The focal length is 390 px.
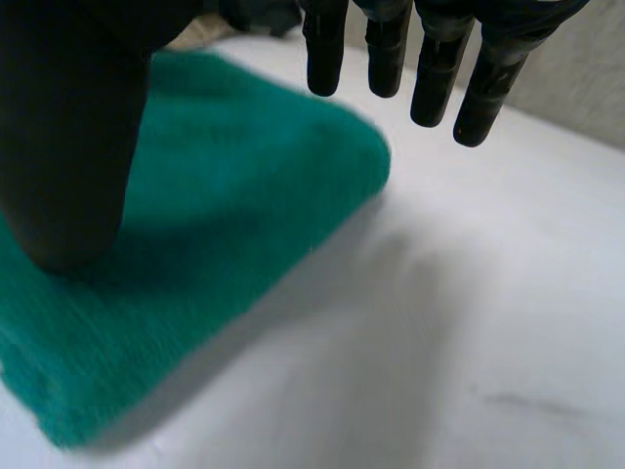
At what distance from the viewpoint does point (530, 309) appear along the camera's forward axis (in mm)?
199

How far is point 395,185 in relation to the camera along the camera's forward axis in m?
0.279

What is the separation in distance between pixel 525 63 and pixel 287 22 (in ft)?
1.218

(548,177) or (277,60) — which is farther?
(277,60)

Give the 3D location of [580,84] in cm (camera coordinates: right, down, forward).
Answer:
(36.5, -19.7, 51.2)

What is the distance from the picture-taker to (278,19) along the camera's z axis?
0.612 m

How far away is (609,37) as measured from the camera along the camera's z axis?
47.7 centimetres

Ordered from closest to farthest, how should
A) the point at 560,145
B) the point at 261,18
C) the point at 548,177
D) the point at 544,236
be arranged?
the point at 544,236 → the point at 548,177 → the point at 560,145 → the point at 261,18

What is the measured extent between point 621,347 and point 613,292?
0.156 feet

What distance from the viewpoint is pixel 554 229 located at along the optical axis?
0.272m

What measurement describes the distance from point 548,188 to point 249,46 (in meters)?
0.429

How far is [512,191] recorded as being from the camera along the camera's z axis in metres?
0.309

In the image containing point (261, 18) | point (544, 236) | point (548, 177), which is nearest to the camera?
point (544, 236)

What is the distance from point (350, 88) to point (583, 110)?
1.078ft

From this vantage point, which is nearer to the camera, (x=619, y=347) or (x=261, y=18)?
(x=619, y=347)

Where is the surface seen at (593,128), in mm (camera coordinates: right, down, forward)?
(386, -140, 517)

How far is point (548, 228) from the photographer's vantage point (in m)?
0.271

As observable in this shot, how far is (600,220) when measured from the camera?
11.81 inches

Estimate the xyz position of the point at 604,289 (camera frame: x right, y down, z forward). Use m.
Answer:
(0.174, 0.034, 0.224)

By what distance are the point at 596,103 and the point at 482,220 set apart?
39.6 centimetres

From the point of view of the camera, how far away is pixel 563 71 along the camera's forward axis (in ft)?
1.703

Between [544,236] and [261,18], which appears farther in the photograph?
[261,18]
